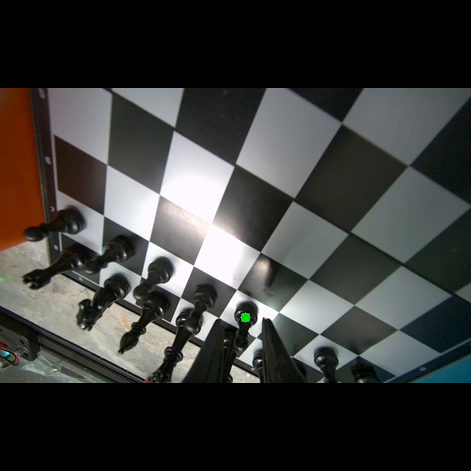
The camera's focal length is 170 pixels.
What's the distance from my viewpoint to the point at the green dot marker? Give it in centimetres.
10.9 centimetres.

